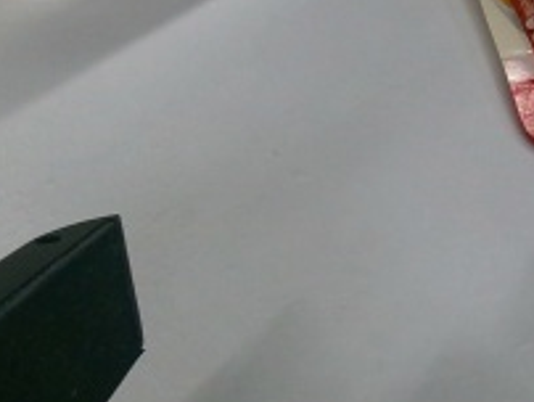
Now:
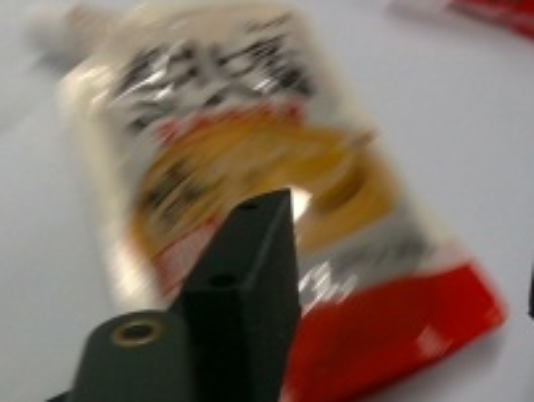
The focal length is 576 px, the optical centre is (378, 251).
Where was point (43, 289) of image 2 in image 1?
[410, 19]
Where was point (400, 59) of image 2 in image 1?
out of view
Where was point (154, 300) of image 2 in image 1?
[514, 27]
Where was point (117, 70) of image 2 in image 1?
out of view
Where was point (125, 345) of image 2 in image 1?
on the gripper
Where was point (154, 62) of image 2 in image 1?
out of view
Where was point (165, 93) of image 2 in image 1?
out of view
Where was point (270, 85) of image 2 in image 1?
out of view
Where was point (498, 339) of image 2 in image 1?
out of view
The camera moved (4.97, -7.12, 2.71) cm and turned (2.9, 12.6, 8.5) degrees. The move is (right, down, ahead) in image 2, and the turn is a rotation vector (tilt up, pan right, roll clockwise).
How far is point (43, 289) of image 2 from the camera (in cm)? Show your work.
In image 1: (410, 19)
Lens distortion: small
With the camera's turn undone = (410, 19) rotated by (-2.9, -12.6, -8.5) degrees = (251, 56)
Shift in y = 56 - 289 = -233 px
Pixels from centre = 56 - 251 = -195 px
Depth = (focal length · move down - pixels from centre · move ahead) / shift = (576 · (-7.12) - (-195) · 2.71) / (-233) = (-4101.12 - (-528.45)) / (-233) = -3572.67 / (-233) = 15.3 cm
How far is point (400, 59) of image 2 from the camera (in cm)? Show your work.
In image 1: out of view, so can't triangulate
Depth ≈ 22.5 cm
